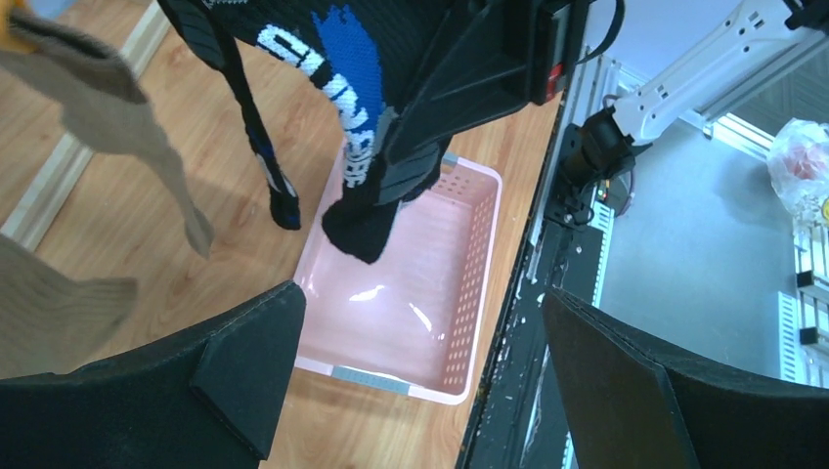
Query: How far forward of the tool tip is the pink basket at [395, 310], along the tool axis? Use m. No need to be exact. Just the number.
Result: 0.19
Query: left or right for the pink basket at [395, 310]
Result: left
